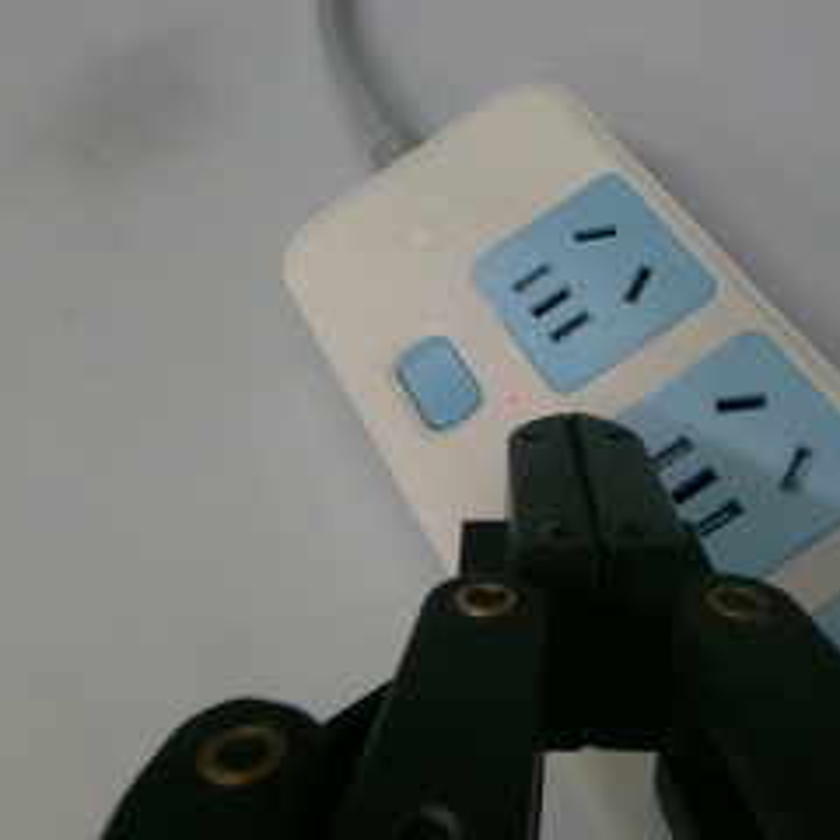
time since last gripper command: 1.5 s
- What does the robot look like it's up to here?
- It seems to be moving in to press the switch on the power strip, though the photo alone doesn't confirm it.
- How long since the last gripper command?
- 1.5 s
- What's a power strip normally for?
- It lets you plug several electrical devices into one wall outlet.
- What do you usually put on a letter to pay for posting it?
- A postage stamp
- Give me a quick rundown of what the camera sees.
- A white power strip with blue socket panels and a blue button lies on a plain pale grey surface, with a grey cable coming out of one end. A black gripper with its jaws closed reaches in from the bottom and covers part of the strip.
- Tell me how far into the scene the small blue switch located at <439, 379> sits, measured from the camera.
- about 0.138 m
